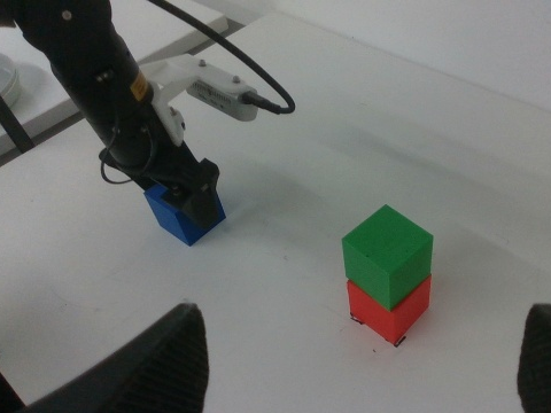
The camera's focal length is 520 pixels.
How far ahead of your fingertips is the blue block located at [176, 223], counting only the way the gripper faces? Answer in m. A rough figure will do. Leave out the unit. 0.37
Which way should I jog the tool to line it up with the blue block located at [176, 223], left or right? left
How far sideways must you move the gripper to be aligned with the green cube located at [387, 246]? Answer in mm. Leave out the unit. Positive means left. -31
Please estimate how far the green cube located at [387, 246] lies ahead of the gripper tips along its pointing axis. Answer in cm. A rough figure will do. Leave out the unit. 25
